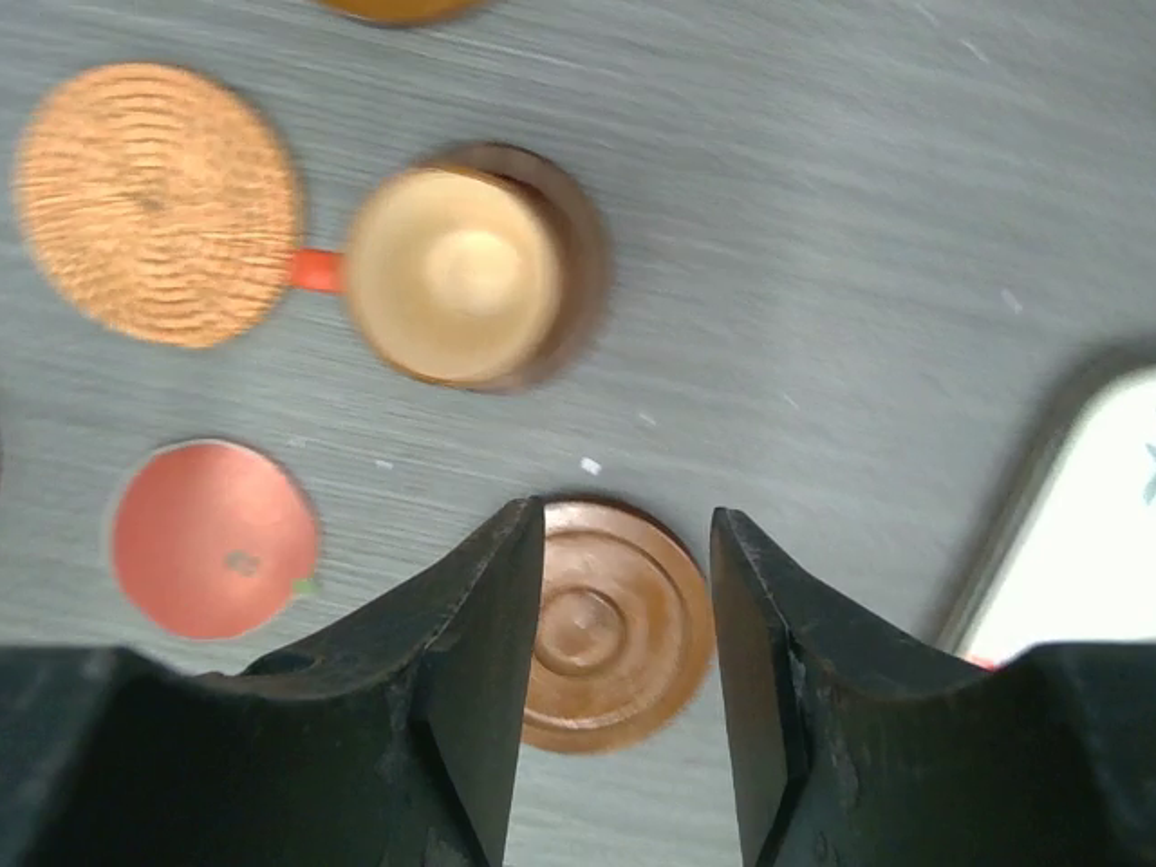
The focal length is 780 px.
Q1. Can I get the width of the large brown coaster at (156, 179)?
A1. About 10.2 centimeters

